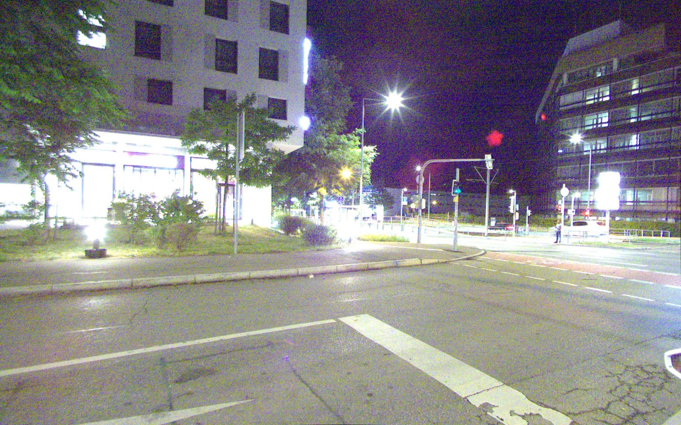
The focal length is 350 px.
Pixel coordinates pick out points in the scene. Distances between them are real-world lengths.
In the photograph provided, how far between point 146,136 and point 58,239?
834 centimetres

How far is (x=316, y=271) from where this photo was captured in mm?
8245

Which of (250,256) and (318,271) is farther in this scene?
(250,256)

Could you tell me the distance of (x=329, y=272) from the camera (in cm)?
822

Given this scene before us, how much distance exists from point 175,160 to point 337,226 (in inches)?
440

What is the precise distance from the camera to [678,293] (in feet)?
23.4

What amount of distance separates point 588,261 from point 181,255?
1269cm

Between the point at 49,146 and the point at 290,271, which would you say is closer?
the point at 290,271

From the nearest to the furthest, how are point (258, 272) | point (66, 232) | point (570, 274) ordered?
point (258, 272) → point (570, 274) → point (66, 232)

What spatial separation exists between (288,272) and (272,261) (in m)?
0.71

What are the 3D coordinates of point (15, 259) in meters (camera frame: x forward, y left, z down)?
(7.17, 6.73, 0.88)

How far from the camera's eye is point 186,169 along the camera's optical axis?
19.4 m

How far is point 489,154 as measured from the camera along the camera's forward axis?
82.3ft

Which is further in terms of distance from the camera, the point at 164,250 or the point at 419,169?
the point at 419,169

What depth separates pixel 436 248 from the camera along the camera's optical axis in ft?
46.1

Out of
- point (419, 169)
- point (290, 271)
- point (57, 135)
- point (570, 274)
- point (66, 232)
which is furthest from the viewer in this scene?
point (419, 169)

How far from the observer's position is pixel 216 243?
1126 cm

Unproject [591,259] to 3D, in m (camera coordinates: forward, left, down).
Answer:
(12.44, -8.83, 1.53)

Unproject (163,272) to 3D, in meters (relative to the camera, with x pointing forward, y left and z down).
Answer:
(6.80, 3.51, 1.08)

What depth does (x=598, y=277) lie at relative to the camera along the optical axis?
874 centimetres

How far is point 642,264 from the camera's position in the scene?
11.6 metres

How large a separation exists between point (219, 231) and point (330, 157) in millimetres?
17444

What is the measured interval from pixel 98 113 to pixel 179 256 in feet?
12.9
